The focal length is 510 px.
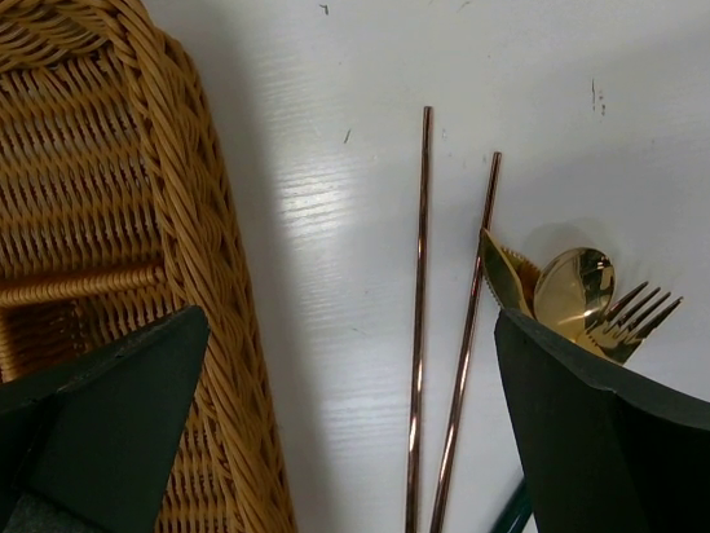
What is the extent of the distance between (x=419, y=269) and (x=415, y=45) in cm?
10.6

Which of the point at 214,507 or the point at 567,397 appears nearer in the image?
the point at 567,397

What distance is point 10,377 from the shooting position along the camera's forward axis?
0.750ft

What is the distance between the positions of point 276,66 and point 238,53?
0.020 metres

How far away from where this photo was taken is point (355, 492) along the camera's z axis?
0.283m

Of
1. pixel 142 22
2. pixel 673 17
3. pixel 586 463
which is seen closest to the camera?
pixel 586 463

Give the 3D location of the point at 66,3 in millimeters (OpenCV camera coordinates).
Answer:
(-113, -104, 198)

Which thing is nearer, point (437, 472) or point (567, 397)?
point (567, 397)

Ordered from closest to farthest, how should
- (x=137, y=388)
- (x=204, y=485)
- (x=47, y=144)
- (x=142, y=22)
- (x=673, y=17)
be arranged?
1. (x=137, y=388)
2. (x=142, y=22)
3. (x=673, y=17)
4. (x=47, y=144)
5. (x=204, y=485)

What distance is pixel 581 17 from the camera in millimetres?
221

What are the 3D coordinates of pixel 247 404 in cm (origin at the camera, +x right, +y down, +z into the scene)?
(-5.2, 6.6, 24.7)

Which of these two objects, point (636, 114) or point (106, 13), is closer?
point (106, 13)

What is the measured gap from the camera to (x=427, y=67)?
234mm

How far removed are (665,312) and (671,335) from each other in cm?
1.3

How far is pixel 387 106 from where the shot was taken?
240 millimetres

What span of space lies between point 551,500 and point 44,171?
0.275 metres

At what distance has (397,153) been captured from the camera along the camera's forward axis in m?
0.244

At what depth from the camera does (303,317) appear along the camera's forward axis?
26.7 centimetres

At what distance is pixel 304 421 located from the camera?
0.279 metres

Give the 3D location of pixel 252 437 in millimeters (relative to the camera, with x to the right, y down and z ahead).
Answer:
(-48, 80, 241)

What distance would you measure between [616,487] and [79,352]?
10.64 inches

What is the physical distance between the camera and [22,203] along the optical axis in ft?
0.881

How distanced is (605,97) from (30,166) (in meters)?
0.287
